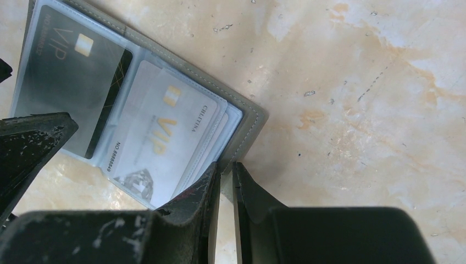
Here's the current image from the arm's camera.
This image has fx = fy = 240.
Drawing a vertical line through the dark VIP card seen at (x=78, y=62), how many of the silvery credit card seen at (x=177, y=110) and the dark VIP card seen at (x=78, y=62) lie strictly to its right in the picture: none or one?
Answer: one
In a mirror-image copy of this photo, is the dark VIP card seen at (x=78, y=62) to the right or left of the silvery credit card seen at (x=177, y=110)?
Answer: right
